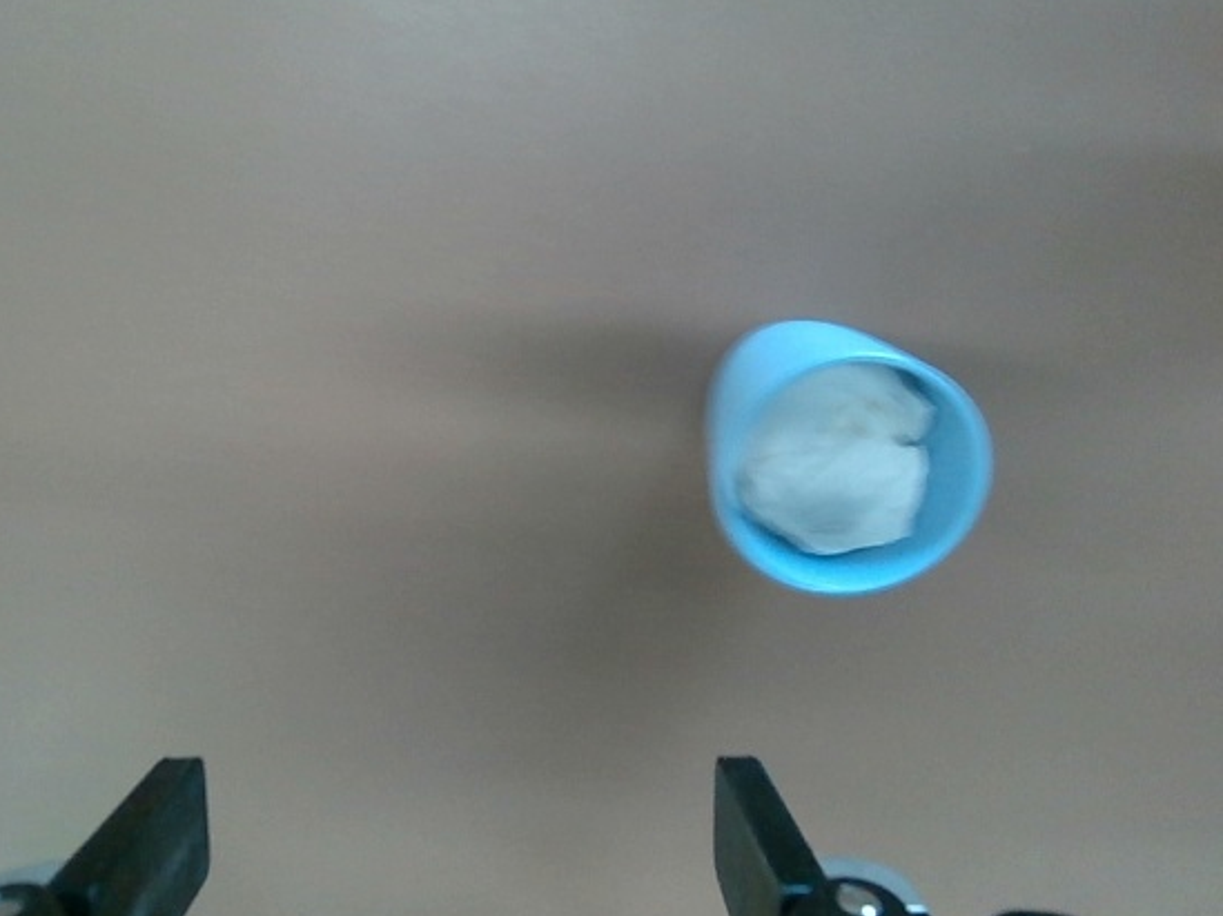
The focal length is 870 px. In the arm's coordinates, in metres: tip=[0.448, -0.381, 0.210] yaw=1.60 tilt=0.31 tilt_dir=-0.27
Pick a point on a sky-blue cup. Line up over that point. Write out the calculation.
Sky-blue cup: at (749, 384)
Where the gripper would land: (539, 405)
Offset right in the image ≈ 0.075 m
Offset up in the image ≈ 0.030 m
Image right, in the arm's axes = (cos(yaw), sin(yaw)) = (cos(1.60), sin(1.60)) = (-0.029, 1.000)
Image up, in the arm's axes = (-sin(yaw), cos(yaw)) = (-1.000, -0.029)
Move = offset right * image right + offset up * image up = 0.075 * (-0.029, 1.000) + 0.030 * (-1.000, -0.029) = (-0.032, 0.074) m
New position = tip + move = (0.448, -0.381) + (-0.032, 0.074) = (0.416, -0.307) m
Distance to move = sqrt((-0.032)^2 + 0.074^2) = 0.081 m
Lined up before moving (within 0.02 m)? 0.081 >= 0.02, so no
